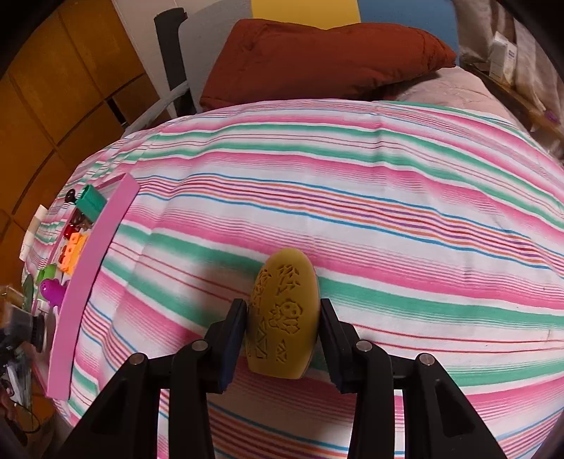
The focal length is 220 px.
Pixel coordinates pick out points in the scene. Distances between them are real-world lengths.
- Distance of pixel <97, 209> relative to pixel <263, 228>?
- Around 22.4 centimetres.
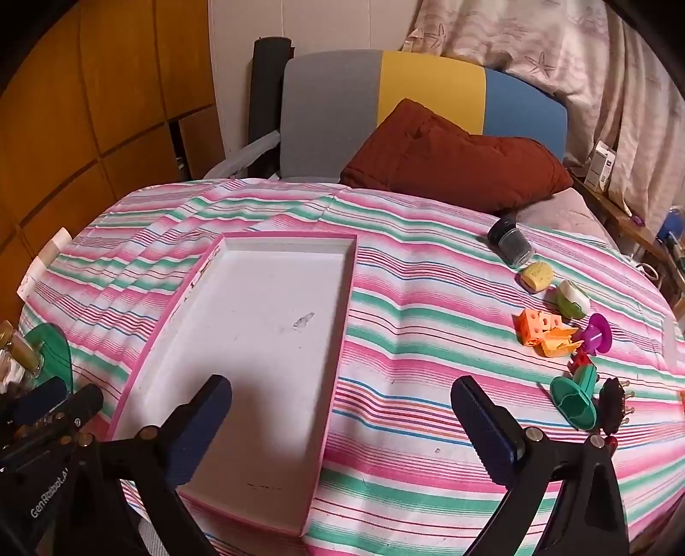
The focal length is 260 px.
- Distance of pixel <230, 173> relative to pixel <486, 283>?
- Around 72.1 centimetres.
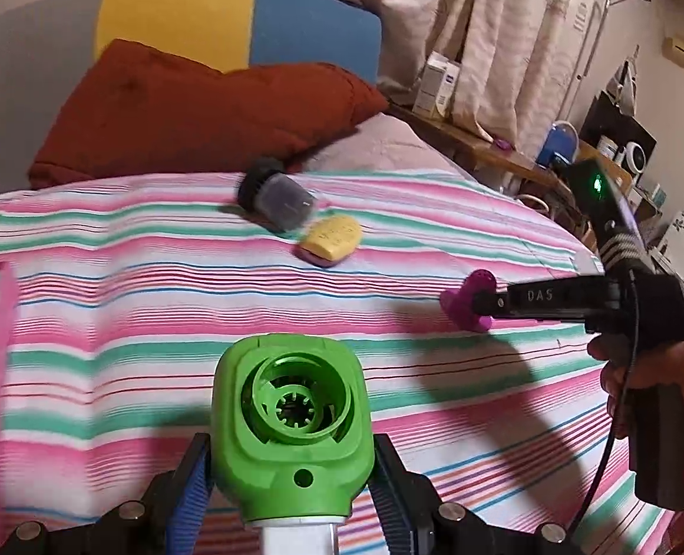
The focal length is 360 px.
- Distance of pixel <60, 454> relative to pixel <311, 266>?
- Around 23.3 centimetres.
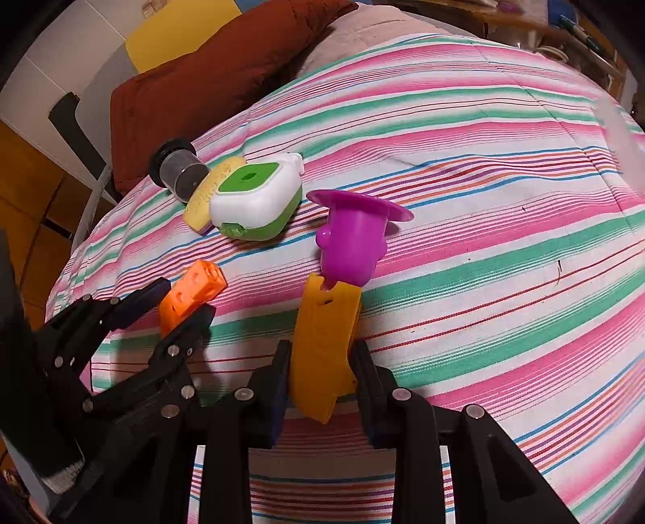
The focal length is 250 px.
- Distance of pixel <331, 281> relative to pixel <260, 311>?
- Around 5.6 centimetres.
